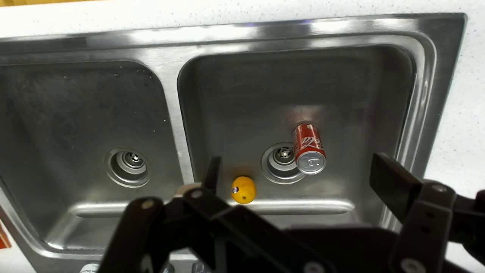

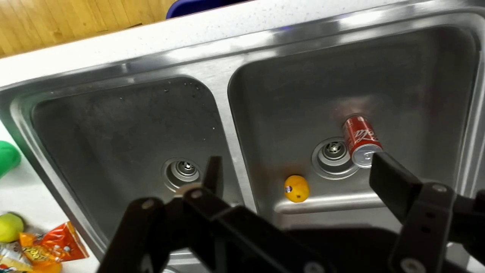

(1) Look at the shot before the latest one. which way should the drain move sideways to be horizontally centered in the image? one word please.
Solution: Right
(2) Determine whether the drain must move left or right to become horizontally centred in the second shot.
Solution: Left
